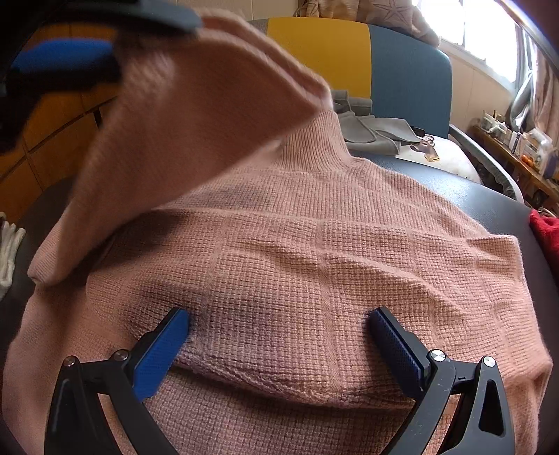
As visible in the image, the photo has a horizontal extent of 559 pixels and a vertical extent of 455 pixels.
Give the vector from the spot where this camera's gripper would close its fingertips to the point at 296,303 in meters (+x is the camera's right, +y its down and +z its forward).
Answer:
(0.008, -0.006, -0.020)

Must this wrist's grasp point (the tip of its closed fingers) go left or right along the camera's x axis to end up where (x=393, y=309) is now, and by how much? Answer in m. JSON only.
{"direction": "right", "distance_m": 0.061}

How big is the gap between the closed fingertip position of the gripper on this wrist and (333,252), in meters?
0.045

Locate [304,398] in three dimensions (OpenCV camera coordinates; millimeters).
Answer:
(11, 67, 77)

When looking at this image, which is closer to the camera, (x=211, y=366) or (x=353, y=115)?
(x=211, y=366)

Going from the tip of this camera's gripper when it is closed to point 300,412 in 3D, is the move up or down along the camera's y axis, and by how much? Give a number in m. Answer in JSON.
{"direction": "down", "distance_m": 0.040}

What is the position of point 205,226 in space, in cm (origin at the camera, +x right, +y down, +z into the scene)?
(-5.2, -1.3, 14.6)

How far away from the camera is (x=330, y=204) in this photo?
0.168m

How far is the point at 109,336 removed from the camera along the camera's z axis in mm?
93

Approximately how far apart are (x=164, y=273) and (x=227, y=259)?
0.042 metres

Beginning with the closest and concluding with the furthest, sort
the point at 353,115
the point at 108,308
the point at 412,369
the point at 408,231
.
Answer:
the point at 412,369 < the point at 108,308 < the point at 408,231 < the point at 353,115

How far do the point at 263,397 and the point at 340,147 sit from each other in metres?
0.247

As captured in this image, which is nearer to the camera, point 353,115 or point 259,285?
point 259,285

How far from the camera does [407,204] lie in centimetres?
17.0

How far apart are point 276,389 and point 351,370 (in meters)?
0.035

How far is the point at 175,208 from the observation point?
16.0cm

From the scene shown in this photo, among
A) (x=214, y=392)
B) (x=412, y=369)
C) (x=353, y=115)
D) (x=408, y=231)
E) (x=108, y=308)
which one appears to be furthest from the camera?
(x=353, y=115)

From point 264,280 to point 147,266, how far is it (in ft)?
0.261

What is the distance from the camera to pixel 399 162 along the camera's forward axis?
0.881 ft

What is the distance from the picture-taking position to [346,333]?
3.79 inches

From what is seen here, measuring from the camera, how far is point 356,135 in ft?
1.604

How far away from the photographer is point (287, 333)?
0.098 metres

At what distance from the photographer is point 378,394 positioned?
73mm

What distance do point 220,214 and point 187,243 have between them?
0.033 meters

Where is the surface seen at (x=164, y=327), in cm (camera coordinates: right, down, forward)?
(-5.2, 3.7, 8.2)

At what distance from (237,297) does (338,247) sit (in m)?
0.070

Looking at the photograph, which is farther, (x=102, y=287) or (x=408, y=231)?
(x=408, y=231)
